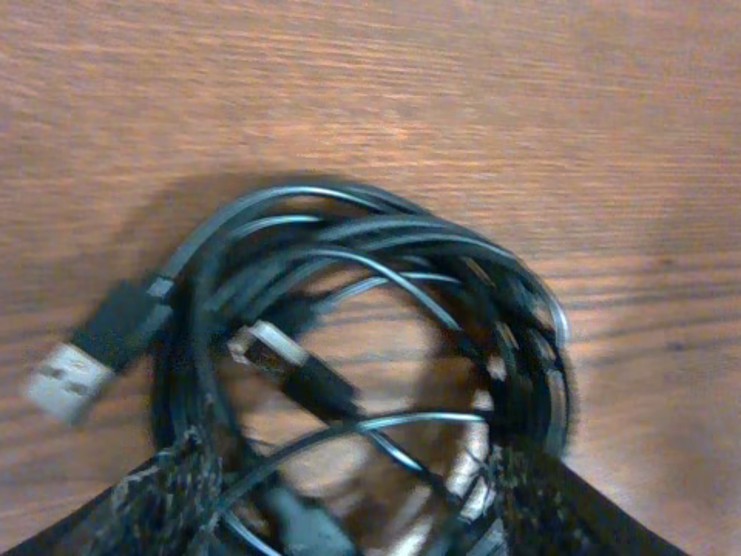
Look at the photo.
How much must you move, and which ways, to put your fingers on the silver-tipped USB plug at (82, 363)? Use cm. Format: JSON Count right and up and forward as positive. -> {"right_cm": -6.1, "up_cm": 0.9, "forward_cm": 1.8}
